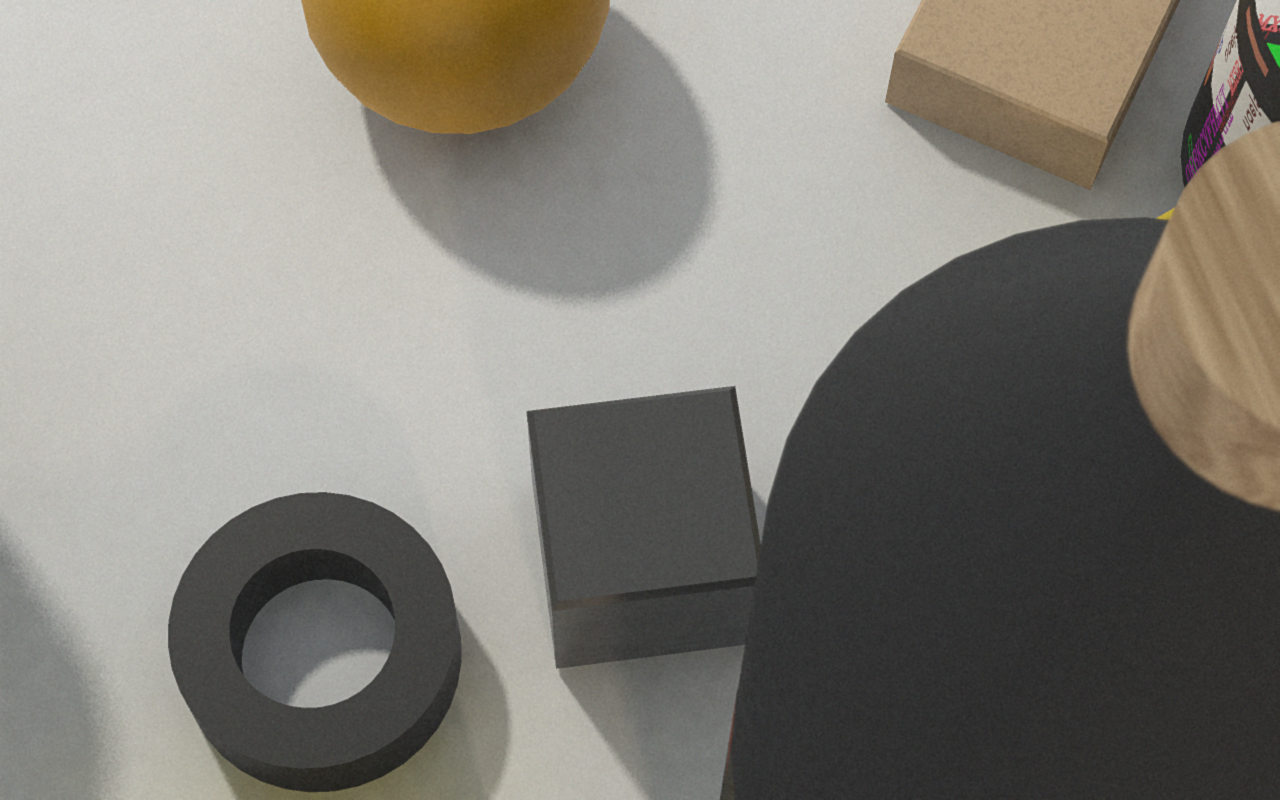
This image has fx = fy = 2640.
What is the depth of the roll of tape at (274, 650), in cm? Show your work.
Physical span: about 5.5 cm
Edges: (173, 672), (455, 613)
Span in pixels = sqrt((455 - 173)^2 + (672 - 613)^2) = 288 px
Depth = focal length * physical span / span in pixels = 2640 * 5.5 / 288 = 50.4 cm
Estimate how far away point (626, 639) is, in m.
0.51
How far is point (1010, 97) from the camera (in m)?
0.55
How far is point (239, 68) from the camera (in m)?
0.58
